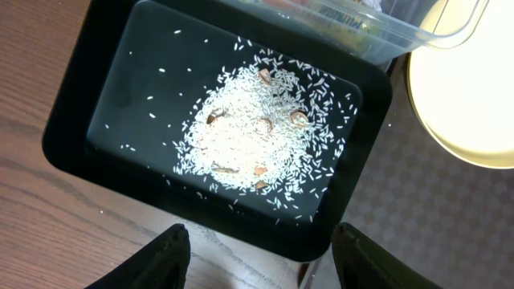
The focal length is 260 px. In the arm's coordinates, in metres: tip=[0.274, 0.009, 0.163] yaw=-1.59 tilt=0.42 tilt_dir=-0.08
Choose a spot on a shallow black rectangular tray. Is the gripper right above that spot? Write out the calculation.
Shallow black rectangular tray: pixel (118, 52)
Where the gripper would land: (252, 172)
Error right in the image ~ -0.135 m
Error up in the image ~ 0.117 m
Image right, in the arm's axes = (cos(yaw), sin(yaw)) = (cos(-1.59), sin(-1.59)) = (-0.019, -1.000)
Image up, in the arm's axes = (-sin(yaw), cos(yaw)) = (1.000, -0.019)
Move = error right * image right + error up * image up = -0.135 * (-0.019, -1.000) + 0.117 * (1.000, -0.019) = (0.120, 0.133) m
New position = tip + move = (0.274, 0.009) + (0.120, 0.133) = (0.394, 0.142) m
Length of the move = sqrt(0.120**2 + 0.133**2) = 0.179 m
Lined up (within 0.02 m)? 0.179 >= 0.02, so no
